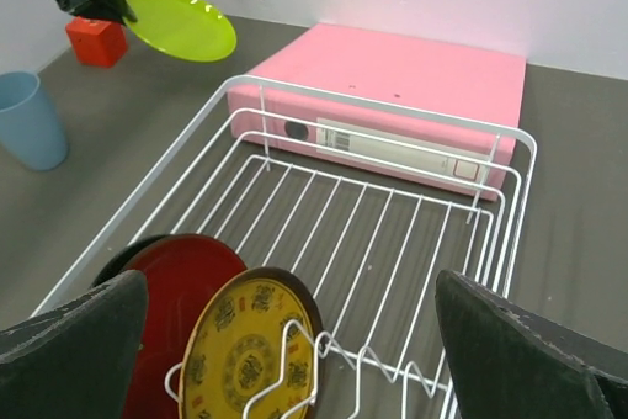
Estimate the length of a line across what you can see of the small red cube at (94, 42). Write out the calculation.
Actual size ≈ 8.4 cm
Opposite edges: (69, 39), (127, 47)
Size in the image = √((127 - 69)² + (47 - 39)²) = 59 px
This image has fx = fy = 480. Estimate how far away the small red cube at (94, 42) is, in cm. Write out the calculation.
Distance from the camera = focal length × actual size / size in the image = 480 × 8.4 / 59 = 68.3 cm
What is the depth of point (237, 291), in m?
0.337
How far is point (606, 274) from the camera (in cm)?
45.4
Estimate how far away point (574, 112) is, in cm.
60.4
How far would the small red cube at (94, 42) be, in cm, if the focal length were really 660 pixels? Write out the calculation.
Distance from the camera = focal length × actual size / size in the image = 660 × 8.4 / 59 = 94.0 cm
